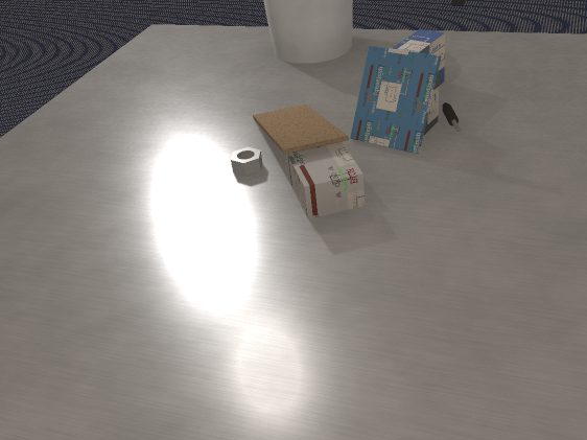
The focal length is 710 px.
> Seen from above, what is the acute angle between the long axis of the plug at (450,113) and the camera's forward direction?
1 deg
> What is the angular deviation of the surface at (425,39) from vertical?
89 deg
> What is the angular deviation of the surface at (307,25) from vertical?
4 deg
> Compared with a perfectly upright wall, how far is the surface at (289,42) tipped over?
5 deg
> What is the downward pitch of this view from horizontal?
34 deg
